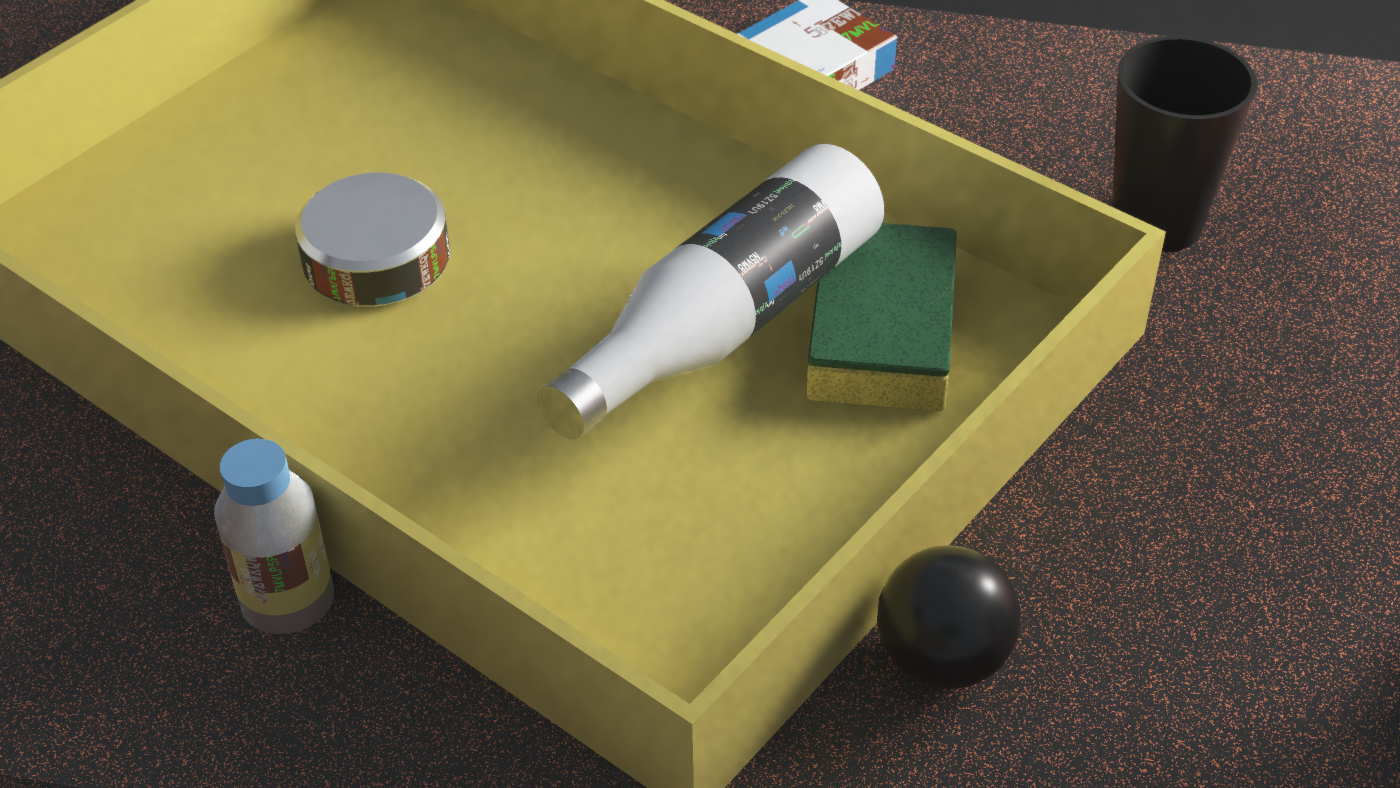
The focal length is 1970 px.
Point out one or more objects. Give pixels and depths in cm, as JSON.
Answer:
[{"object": "ball", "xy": [948, 616], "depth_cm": 88.7}, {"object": "bottle", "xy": [272, 539], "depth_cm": 90.9}]

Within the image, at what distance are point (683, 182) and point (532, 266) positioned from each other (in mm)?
115

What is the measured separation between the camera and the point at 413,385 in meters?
1.071

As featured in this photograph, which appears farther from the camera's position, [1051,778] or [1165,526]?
[1165,526]

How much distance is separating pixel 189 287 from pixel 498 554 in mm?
276

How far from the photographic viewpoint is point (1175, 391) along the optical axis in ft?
3.500

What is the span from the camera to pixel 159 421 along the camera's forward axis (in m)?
1.021

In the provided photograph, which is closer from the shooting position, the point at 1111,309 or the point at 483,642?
the point at 483,642

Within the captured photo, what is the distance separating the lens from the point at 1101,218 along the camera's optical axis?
105.9cm

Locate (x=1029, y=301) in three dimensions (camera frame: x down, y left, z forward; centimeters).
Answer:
(-5.2, -18.6, 111.3)

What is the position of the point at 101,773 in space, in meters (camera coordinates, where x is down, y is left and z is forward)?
(0.174, 0.275, 0.903)

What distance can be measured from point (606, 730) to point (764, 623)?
0.108 m

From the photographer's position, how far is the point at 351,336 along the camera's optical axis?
3.604 feet

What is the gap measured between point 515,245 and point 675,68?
161mm

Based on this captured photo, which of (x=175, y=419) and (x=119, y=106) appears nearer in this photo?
(x=175, y=419)

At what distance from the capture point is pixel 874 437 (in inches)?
40.99

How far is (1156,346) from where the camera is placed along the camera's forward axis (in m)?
1.091

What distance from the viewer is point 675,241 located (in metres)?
1.152
